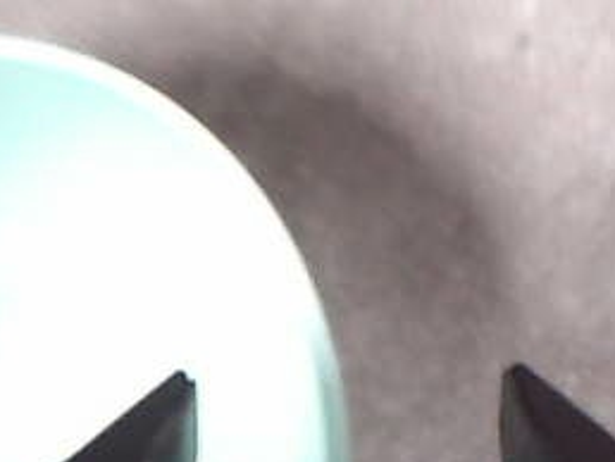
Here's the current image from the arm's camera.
Input: Checking: how far is point (x=556, y=396) from my camera right now (millimeters)? A rough figure will do. Number only.
Output: 113
Input: Camera distance of point (x=70, y=215) (millimeters)? A rough figure will do. Number only.
Output: 202
Input: Q: distance between point (x=556, y=396) and point (x=151, y=175) (millimeters)? A rough figure will do. Number only.
Output: 93
